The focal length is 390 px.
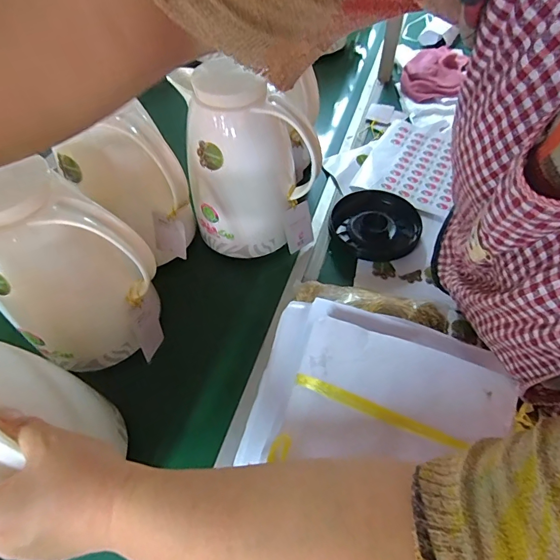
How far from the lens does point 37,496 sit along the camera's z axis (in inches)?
9.13

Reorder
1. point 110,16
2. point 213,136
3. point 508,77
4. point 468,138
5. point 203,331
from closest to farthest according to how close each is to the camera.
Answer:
point 110,16 → point 508,77 → point 468,138 → point 213,136 → point 203,331

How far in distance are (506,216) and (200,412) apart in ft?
1.314

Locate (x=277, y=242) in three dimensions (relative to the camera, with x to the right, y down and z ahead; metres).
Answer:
(-0.004, -0.057, 0.601)

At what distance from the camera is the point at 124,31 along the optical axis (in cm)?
21.8

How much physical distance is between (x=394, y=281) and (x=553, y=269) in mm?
333

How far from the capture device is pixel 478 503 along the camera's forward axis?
7.94 inches

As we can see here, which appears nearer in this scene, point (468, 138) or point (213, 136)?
point (468, 138)

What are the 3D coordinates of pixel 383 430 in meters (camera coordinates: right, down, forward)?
(0.090, 0.130, 0.339)

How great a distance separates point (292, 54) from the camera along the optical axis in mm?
285

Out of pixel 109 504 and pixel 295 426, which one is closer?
pixel 109 504

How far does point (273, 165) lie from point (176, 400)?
1.073ft

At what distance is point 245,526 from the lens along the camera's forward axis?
221 mm

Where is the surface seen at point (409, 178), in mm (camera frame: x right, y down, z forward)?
(235, -183, 705)

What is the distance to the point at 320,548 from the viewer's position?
207 millimetres

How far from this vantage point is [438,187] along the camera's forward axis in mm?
688

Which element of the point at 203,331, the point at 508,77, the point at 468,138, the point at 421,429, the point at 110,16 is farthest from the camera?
the point at 203,331

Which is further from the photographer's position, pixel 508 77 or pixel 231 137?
pixel 231 137

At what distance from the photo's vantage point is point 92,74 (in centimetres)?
22.2

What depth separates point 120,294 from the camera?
451 mm

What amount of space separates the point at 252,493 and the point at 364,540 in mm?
69

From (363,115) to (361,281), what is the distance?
44.3cm

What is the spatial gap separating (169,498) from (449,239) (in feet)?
1.367
